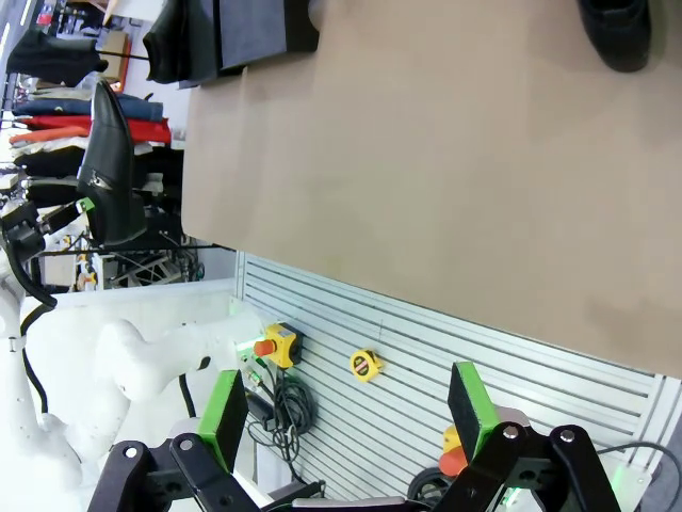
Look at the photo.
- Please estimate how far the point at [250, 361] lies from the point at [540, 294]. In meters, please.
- About 0.74 m
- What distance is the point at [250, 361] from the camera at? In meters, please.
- About 0.93 m
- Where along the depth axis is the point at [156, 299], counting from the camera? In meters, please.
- About 1.86 m
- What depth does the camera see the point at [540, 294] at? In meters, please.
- About 0.37 m
